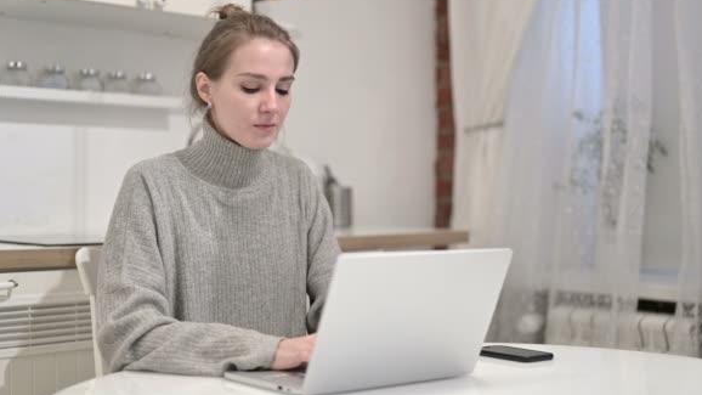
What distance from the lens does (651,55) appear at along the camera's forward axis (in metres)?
2.71

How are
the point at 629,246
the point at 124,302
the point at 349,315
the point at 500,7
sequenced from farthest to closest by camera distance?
1. the point at 500,7
2. the point at 629,246
3. the point at 124,302
4. the point at 349,315

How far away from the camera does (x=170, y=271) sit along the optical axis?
1.66 metres

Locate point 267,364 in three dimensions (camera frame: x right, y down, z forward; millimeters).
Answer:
(-112, 225, 1289)

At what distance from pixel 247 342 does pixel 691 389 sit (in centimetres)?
60

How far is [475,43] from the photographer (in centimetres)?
341

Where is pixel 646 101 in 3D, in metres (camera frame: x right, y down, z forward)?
(0.83, -0.27, 2.68)

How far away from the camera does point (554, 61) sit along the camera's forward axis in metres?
2.99

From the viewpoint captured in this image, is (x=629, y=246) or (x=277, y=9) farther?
(x=277, y=9)

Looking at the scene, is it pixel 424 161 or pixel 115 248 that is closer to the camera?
pixel 115 248

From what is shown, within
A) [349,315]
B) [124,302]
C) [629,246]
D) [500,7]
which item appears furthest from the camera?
[500,7]

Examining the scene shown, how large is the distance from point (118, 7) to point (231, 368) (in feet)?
4.78

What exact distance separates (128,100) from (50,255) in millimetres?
770

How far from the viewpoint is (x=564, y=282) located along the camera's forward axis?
113 inches

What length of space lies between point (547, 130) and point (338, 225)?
2.42ft

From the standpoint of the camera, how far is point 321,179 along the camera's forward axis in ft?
10.4

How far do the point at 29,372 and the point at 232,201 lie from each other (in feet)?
2.29

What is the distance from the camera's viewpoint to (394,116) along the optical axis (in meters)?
3.60

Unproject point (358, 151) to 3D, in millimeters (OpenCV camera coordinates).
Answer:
(29, -168, 3475)

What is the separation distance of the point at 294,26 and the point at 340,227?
672 millimetres

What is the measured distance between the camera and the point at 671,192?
288 cm

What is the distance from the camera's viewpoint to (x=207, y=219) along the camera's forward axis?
1.74 meters

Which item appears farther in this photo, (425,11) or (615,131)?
(425,11)
